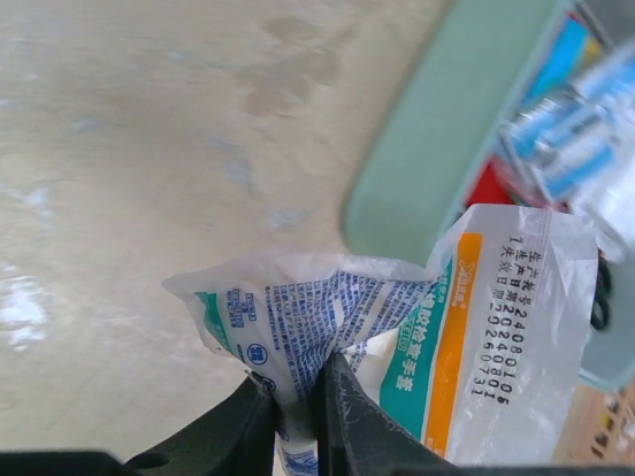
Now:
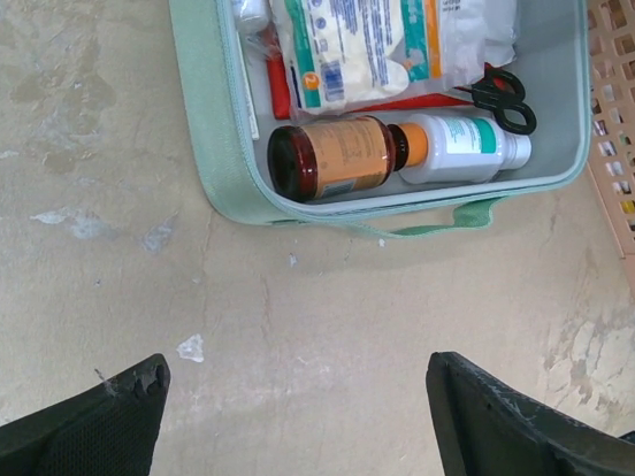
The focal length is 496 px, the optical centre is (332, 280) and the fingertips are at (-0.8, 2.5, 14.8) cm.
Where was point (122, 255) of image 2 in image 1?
[246, 217]
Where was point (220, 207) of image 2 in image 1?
[350, 229]
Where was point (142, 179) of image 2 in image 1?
[308, 163]
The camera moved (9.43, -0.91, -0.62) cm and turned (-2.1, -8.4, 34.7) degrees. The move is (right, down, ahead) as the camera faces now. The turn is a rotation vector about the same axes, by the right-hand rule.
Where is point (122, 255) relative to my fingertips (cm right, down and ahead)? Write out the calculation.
Same point in image 1: (246, 217)
Lens distortion: small
Corrected for the turn = (246, 217) rotated by (2.1, 8.4, -34.7) degrees = (290, 239)
Parallax in x = 290 − 122 = 168 px
Pixels from centre = 290 − 332 = -42 px
Depth = (focal length × move right − pixels from centre × move ahead) / parallax = (496 × 9.43 − (-42) × (-0.62)) / 168 = (4677.28 − 26.04) / 168 = 4651.24 / 168 = 27.7 cm
Right of the camera = (x − centre x) × depth / focal length = (122 − 332) × 27.7 / 496 = -11.7 cm
Down from the camera = (y − centre y) × depth / focal length = (255 − 280) × 27.7 / 496 = -1.4 cm
From the fingertips = (right, down, depth) − fingertips = (-11.7, -1.4, 27.7) − (-0.8, 2.5, 14.8) = (-10.9, -3.9, 12.9) cm
Would closing now pinch that exact spot? no
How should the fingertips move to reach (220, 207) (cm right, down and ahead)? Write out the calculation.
Same point in image 1: (350, 229)
Lens distortion: small
Corrected for the turn = (350, 229) rotated by (2.1, 8.4, -34.7) degrees = (381, 188)
Parallax in x = 381 − 220 = 161 px
Pixels from centre = 381 − 332 = 49 px
Depth = (focal length × move right − pixels from centre × move ahead) / parallax = (496 × 9.43 − 49 × (-0.62)) / 161 = (4677.28 − (-30.38)) / 161 = 4707.66 / 161 = 29.2 cm
Right of the camera = (x − centre x) × depth / focal length = (220 − 332) × 29.2 / 496 = -6.6 cm
Down from the camera = (y − centre y) × depth / focal length = (207 − 280) × 29.2 / 496 = -4.3 cm
From the fingertips = (right, down, depth) − fingertips = (-6.6, -4.3, 29.2) − (-0.8, 2.5, 14.8) = (-5.8, -6.8, 14.4) cm
Would closing now pinch that exact spot? no
